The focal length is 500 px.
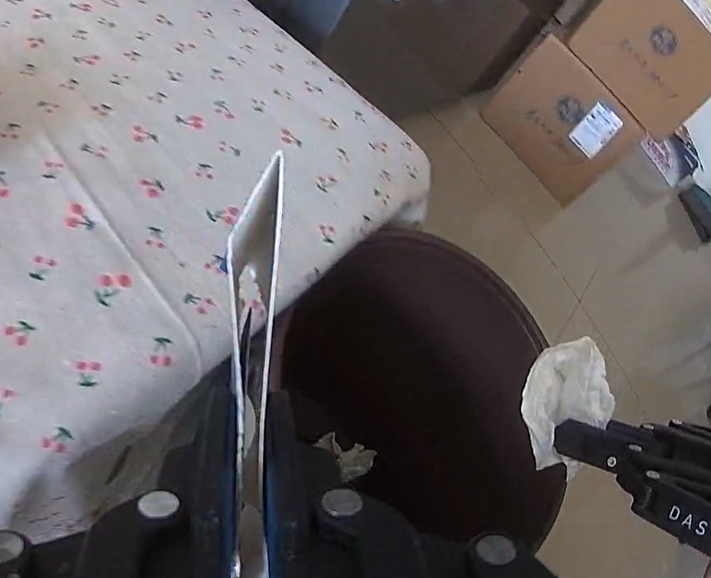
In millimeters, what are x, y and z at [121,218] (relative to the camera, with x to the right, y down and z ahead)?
(-111, -34, 219)

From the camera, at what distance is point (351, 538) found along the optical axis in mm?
73

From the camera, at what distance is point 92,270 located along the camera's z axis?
197 mm

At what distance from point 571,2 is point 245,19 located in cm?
103.5

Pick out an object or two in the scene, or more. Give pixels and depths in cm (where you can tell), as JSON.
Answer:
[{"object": "tissue", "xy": [567, 390], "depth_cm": 23.9}, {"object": "bin", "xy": [434, 306], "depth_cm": 42.7}, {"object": "flattened blue carton", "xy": [263, 240]}]

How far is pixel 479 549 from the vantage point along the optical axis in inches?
2.80

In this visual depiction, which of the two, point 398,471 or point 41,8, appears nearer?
point 41,8

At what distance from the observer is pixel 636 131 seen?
3.262ft

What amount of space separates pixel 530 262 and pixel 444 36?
0.474m

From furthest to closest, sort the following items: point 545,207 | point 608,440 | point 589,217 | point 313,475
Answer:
1. point 589,217
2. point 545,207
3. point 608,440
4. point 313,475

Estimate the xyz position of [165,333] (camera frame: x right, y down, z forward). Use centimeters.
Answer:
(-8.0, 1.9, 20.1)

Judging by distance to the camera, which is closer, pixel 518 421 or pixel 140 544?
pixel 140 544

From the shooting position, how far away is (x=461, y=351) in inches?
17.42

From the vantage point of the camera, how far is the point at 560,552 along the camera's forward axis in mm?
693

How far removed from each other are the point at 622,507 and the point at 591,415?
80.9cm

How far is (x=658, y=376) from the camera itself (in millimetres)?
1111

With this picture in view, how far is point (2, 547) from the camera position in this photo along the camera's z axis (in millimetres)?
56

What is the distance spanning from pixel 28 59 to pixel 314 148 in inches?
7.79
